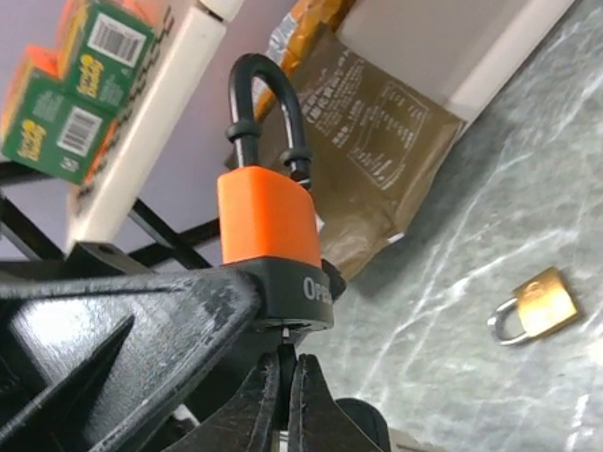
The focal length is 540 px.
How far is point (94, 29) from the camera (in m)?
0.39
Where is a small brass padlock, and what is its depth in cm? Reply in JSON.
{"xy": [542, 303], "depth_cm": 33.3}
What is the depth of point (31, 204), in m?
0.61
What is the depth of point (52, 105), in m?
0.41
